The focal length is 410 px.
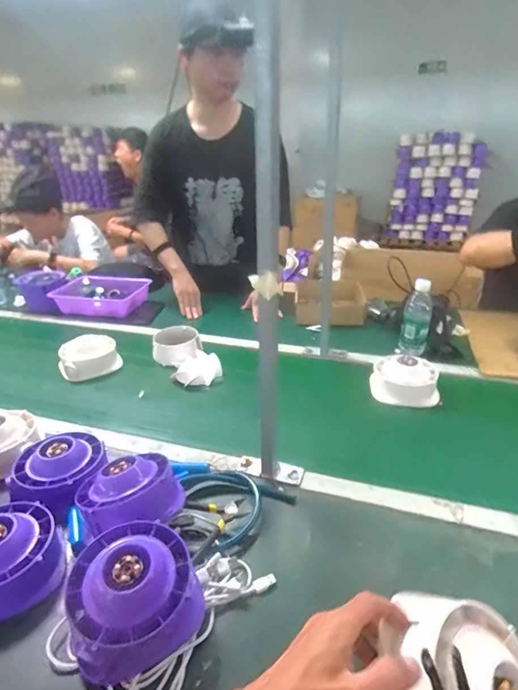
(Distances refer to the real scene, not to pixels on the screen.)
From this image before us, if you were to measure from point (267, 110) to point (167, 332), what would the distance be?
30.29 inches

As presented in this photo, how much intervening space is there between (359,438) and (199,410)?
1.228 feet

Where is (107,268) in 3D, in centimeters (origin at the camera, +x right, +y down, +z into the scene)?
(-60.9, -30.6, 166.2)

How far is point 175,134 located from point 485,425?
48.94 inches

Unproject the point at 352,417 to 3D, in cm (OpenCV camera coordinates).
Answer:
(21.7, 16.7, 95.7)

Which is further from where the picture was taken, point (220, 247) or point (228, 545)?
point (220, 247)

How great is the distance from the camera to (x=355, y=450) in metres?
0.963

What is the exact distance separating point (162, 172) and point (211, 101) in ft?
1.015

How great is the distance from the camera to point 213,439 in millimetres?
843

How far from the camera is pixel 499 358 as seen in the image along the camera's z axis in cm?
98.0

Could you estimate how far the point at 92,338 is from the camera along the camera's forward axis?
1032mm

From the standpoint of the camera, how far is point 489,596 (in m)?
0.483

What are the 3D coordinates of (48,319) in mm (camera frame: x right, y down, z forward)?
(-709, -85, 1393)

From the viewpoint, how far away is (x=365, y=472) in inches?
38.09

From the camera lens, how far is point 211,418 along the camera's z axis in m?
0.881

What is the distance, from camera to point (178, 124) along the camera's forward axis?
133.0cm

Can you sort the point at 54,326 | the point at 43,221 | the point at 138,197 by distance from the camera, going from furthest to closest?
the point at 43,221 → the point at 138,197 → the point at 54,326

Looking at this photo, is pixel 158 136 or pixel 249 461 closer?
pixel 249 461

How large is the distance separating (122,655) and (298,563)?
0.222 meters

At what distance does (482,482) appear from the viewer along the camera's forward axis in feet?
2.984

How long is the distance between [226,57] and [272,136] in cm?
84.6

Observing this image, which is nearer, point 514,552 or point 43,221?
point 514,552

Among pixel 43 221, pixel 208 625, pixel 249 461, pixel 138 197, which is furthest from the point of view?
pixel 43 221
